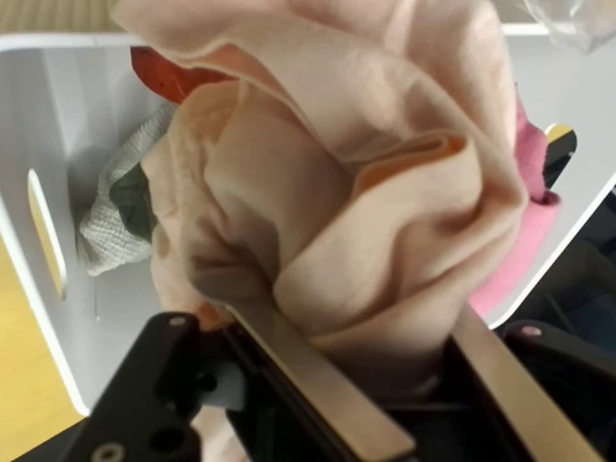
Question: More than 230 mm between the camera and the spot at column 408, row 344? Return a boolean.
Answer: False

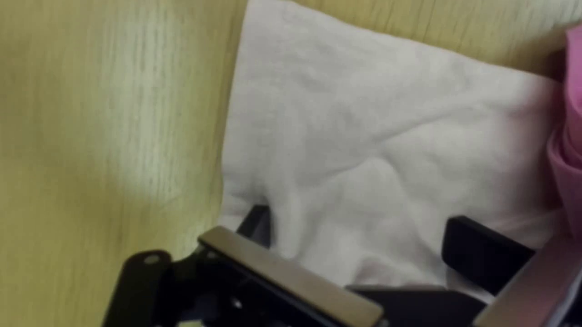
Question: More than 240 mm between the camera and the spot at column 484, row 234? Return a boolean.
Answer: False

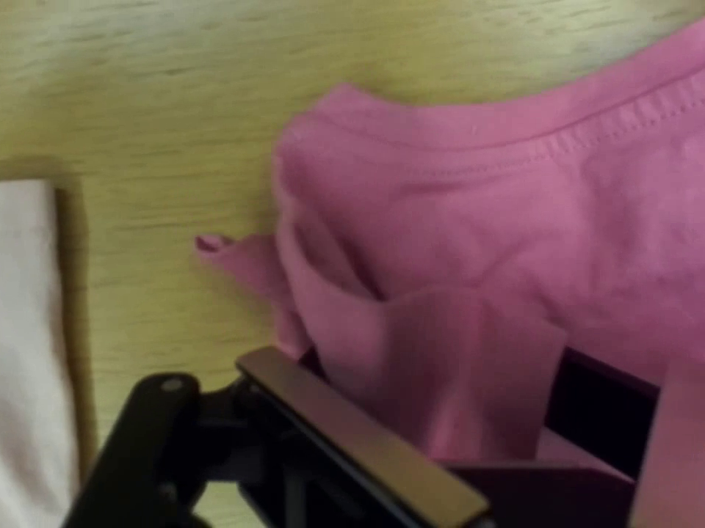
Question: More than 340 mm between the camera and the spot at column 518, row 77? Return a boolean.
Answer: False

